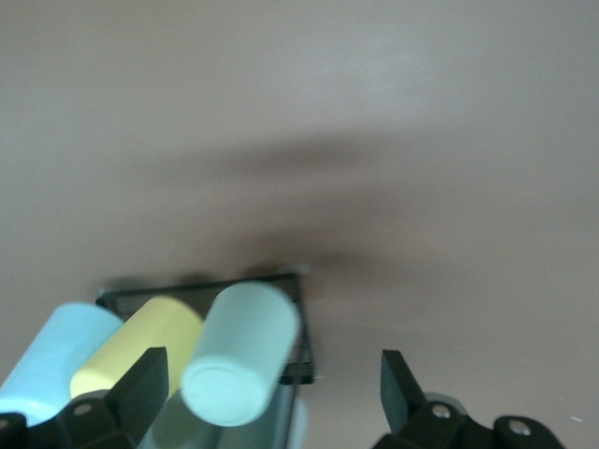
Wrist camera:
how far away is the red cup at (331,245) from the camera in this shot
I can't spot any red cup.
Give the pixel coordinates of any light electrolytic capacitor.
I don't see the light electrolytic capacitor anywhere in the frame.
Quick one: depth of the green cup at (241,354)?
23.3cm
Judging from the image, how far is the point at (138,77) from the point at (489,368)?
46.3cm
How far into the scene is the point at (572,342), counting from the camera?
37.2cm
